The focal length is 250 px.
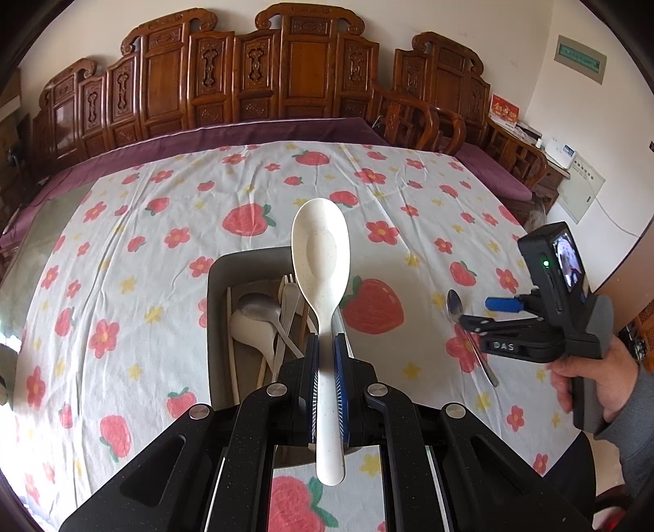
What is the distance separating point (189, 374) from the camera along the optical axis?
21.9 cm

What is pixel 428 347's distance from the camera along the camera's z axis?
10.67 inches

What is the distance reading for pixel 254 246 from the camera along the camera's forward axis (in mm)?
336

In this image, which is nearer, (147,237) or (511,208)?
(147,237)

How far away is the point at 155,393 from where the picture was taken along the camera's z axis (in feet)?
0.649

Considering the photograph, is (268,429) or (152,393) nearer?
(268,429)

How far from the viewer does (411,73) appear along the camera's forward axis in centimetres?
95.0

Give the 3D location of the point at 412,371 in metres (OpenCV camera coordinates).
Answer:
(0.094, 0.102, 0.252)

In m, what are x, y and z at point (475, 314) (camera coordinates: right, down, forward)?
(0.209, 0.050, 0.308)

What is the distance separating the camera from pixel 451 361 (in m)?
0.262

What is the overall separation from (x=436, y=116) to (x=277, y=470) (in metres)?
0.940

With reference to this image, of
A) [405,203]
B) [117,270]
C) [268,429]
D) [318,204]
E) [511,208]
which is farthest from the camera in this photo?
[511,208]

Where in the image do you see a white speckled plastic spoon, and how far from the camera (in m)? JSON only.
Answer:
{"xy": [321, 262], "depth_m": 0.139}

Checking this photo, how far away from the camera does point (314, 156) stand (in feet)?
1.727

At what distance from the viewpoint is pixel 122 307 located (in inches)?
9.78

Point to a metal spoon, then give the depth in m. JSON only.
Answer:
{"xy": [258, 308], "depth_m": 0.255}

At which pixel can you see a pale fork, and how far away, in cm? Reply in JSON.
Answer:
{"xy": [289, 287], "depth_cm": 27.4}

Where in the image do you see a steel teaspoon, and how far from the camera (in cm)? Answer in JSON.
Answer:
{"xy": [455, 304], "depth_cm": 31.0}

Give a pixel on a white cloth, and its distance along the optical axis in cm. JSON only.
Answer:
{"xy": [163, 213], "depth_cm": 36.2}

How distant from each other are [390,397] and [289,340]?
17.3 centimetres

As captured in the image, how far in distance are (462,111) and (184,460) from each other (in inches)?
67.90

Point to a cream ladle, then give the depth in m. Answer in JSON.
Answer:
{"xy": [249, 332], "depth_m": 0.235}

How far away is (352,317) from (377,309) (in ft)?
0.112
